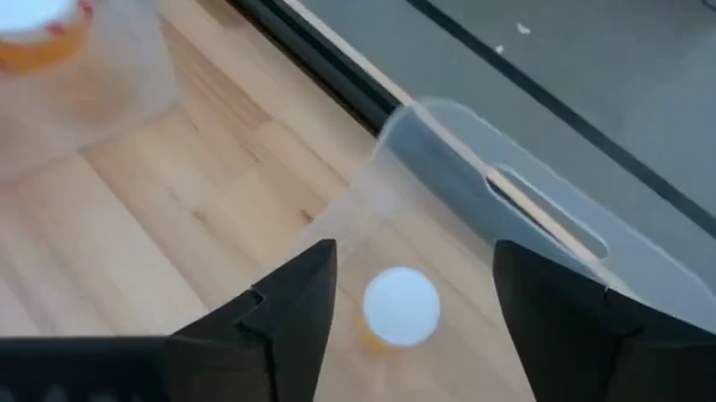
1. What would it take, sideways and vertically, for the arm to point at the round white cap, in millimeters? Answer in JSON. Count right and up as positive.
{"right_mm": -5, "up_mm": -23}
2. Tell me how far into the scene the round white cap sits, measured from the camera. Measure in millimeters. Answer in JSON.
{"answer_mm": 124}
